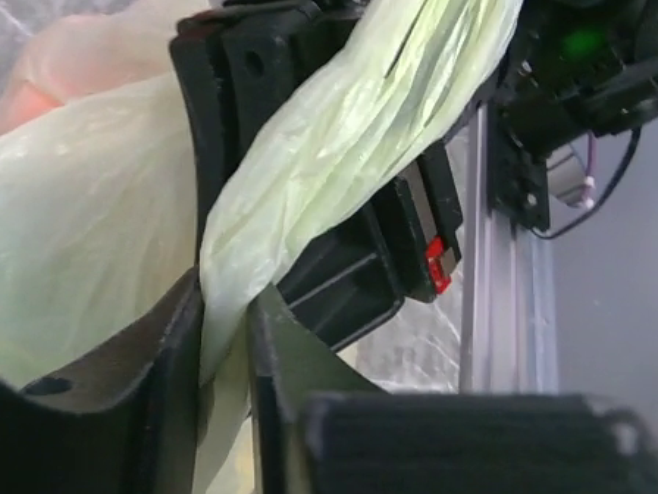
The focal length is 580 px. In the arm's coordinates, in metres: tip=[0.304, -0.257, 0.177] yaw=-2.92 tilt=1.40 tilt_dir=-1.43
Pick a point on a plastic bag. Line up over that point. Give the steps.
Plastic bag: at (370, 109)
Spot straight below the gripper: (227, 283)
Offset right in the image ≈ 0.012 m
Offset up in the image ≈ 0.026 m
Image right, in the arm's axes = (cos(yaw), sin(yaw)) = (cos(-2.92), sin(-2.92)) = (-0.976, -0.220)
Image up, in the arm's axes = (-sin(yaw), cos(yaw)) = (0.220, -0.976)
Move = offset right * image right + offset up * image up = 0.012 * (-0.976, -0.220) + 0.026 * (0.220, -0.976) = (-0.006, -0.028) m
New position = tip + move = (0.304, -0.257) + (-0.006, -0.028) = (0.298, -0.285) m
Length of the move = sqrt((-0.006)^2 + (-0.028)^2) = 0.029 m
Already lined up (within 0.02 m)? 0.029 >= 0.02, so no
